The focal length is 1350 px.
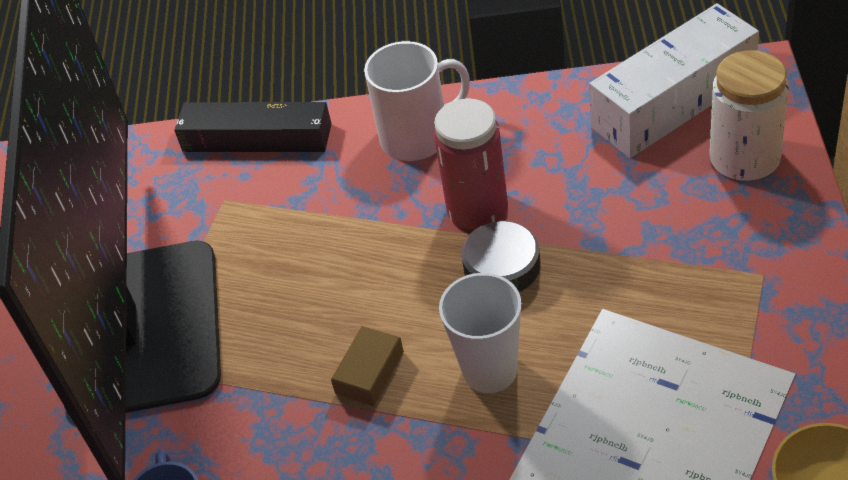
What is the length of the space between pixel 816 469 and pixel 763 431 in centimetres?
6.3

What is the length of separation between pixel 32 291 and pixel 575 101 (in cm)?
77.4

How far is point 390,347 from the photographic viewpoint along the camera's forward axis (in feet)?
4.63

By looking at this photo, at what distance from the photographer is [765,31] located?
300.8 centimetres

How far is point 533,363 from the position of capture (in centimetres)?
140.9

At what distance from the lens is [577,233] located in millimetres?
1516

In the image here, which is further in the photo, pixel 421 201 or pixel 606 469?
pixel 421 201

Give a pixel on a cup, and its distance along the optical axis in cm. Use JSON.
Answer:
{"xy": [482, 316], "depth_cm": 139.0}

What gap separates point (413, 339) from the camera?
144.9 centimetres

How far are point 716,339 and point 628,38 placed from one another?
174.7cm

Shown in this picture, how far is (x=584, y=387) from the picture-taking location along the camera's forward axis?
1.38 m

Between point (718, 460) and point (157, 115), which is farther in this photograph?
point (157, 115)

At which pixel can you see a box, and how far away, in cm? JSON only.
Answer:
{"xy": [666, 80], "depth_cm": 155.0}

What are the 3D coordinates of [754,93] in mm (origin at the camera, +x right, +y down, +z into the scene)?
(351, -155, 1435)

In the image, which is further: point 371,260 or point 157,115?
point 157,115

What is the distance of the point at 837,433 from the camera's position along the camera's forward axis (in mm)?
1290

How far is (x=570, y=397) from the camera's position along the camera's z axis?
137.6 cm

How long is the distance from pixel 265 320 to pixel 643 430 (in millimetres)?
432

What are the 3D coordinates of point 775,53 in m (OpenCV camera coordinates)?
(0.432, -0.229, 1.662)
